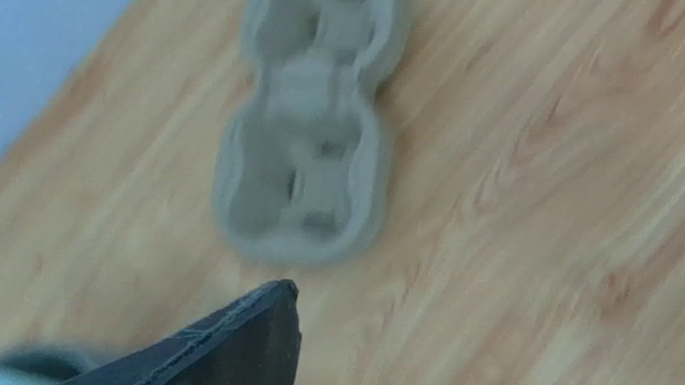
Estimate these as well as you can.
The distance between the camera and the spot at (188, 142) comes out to 24.1 inches.
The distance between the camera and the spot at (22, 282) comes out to 25.5 inches.
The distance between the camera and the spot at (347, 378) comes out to 20.2 inches.
